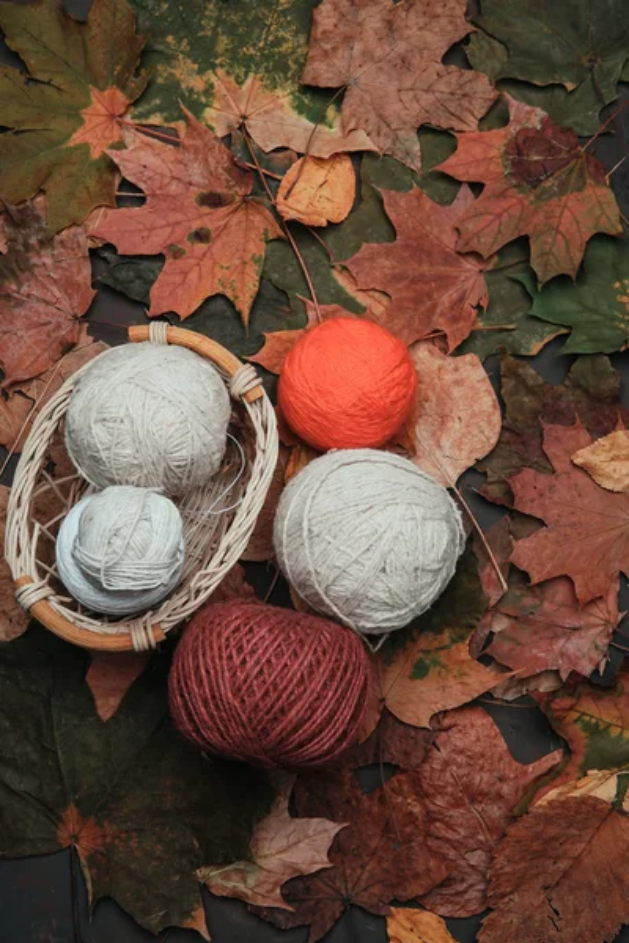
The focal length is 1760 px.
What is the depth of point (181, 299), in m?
0.91
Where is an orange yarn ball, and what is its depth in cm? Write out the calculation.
Pixel: (346, 385)
Edges: (283, 415), (409, 355)
Apparent size = sqrt((409 - 283)**2 + (415 - 355)**2) = 140 px
Physical size ~ 6.9 cm
Depth = focal length * physical size / apparent size = 1760 * 6.9 / 140 = 86.7 cm
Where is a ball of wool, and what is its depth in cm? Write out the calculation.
Pixel: (269, 686)
Edges: (172, 667), (365, 703)
Apparent size = sqrt((365 - 172)**2 + (703 - 667)**2) = 196 px
Physical size ~ 9.2 cm
Depth = focal length * physical size / apparent size = 1760 * 9.2 / 196 = 82.6 cm
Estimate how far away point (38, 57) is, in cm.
90.5
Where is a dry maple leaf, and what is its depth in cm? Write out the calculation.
Pixel: (192, 220)
Edges: (145, 135), (246, 324)
Apparent size = sqrt((246 - 145)**2 + (324 - 135)**2) = 214 px
Physical size ~ 11.1 cm
Depth = focal length * physical size / apparent size = 1760 * 11.1 / 214 = 91.3 cm
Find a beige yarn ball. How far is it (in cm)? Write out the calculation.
Pixel: (367, 538)
Edges: (285, 489), (445, 585)
Apparent size = sqrt((445 - 285)**2 + (585 - 489)**2) = 187 px
Physical size ~ 9.0 cm
Depth = focal length * physical size / apparent size = 1760 * 9.0 / 187 = 84.7 cm
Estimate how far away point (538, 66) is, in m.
0.93
